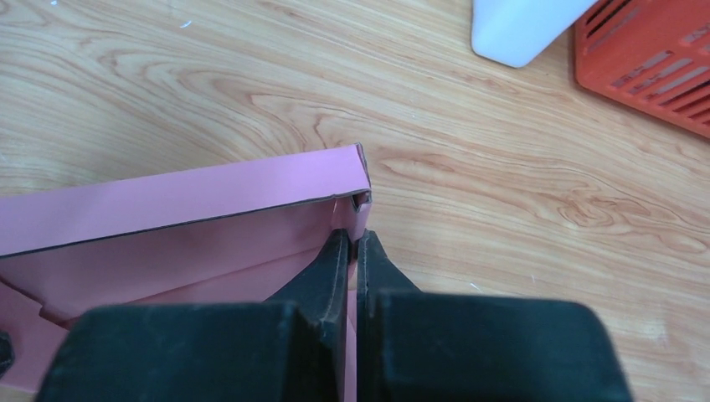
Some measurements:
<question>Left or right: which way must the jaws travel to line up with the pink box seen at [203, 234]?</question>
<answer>Left</answer>
